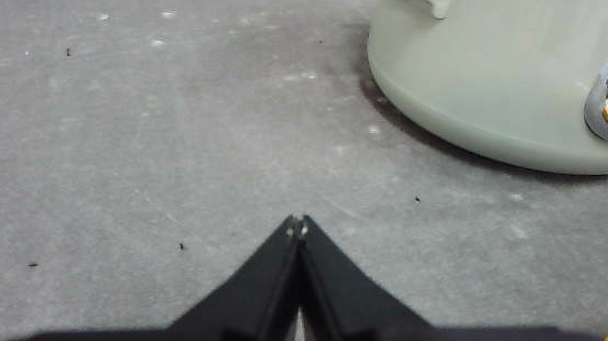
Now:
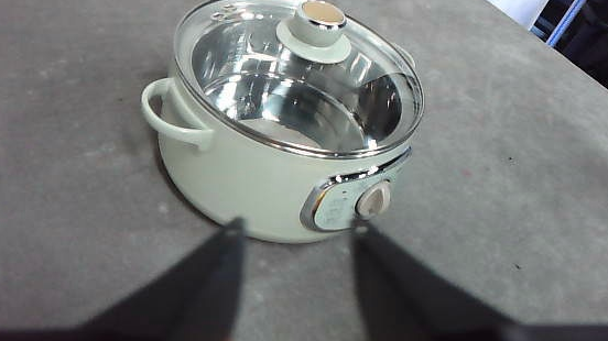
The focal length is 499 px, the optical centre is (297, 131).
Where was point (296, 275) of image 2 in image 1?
[572, 216]
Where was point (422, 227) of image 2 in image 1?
out of view
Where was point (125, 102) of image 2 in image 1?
[325, 44]
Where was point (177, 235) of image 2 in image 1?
[395, 155]
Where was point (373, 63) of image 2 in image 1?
out of view
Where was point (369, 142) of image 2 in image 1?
out of view
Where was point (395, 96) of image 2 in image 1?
out of view
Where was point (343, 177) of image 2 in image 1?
out of view
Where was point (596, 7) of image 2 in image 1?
out of view
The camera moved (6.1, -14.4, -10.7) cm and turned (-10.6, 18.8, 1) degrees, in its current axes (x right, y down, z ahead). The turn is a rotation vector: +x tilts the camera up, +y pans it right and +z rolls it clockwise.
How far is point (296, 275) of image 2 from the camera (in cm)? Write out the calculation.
Same point in image 1: (572, 216)
Lens distortion: small
Without the rotation = (572, 216) rotated by (10.6, -18.8, -1) degrees = (384, 115)
Shift in y = 115 − 275 = -160 px
Pixels from centre = 115 − 131 = -16 px
Depth = (focal length × move down − pixels from centre × move ahead) / shift = (499 × (-14.4) − (-16) × (-10.7)) / (-160) = (-7185.6 − 171.2) / (-160) = -7356.8 / (-160) = 46.0 cm
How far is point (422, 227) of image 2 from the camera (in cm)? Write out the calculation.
Same point in image 1: out of view, so can't triangulate
Depth ≈ 54.4 cm
